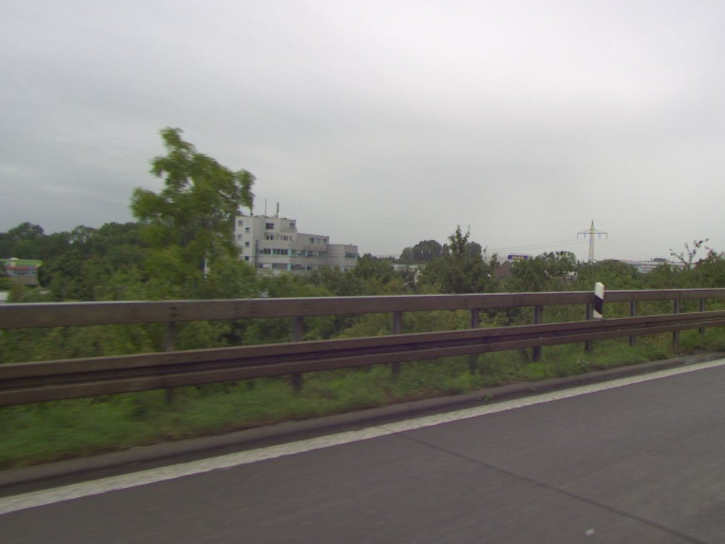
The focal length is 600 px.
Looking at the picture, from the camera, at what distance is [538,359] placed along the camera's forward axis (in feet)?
28.8

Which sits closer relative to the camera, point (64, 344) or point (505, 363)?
point (505, 363)

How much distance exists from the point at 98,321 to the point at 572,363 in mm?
5938

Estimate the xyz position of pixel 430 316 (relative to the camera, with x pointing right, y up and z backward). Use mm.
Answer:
(1389, -867, -11977)

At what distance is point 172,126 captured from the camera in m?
9.62

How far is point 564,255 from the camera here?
139 ft

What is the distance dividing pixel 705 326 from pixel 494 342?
22.1ft

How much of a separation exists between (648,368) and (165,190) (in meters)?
8.12

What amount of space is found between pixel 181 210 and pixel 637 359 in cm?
745

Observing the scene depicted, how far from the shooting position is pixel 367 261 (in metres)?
43.8

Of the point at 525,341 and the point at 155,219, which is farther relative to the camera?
the point at 155,219

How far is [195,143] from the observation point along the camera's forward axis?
9.82 m

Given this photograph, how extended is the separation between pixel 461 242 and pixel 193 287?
36.6ft

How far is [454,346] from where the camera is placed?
24.0 feet

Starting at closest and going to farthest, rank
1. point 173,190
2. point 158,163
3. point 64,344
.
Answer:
1. point 158,163
2. point 173,190
3. point 64,344

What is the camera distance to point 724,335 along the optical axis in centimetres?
1078

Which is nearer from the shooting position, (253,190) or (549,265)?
(253,190)

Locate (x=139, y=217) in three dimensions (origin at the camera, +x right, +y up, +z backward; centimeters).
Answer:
(-345, 82, -994)

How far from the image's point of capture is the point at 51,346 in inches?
402

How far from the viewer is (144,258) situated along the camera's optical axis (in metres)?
9.05

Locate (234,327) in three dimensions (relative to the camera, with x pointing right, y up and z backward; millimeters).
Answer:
(-1978, -840, -9821)

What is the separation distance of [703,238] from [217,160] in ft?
81.2

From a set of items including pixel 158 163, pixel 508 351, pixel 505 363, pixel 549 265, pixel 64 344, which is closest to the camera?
pixel 505 363
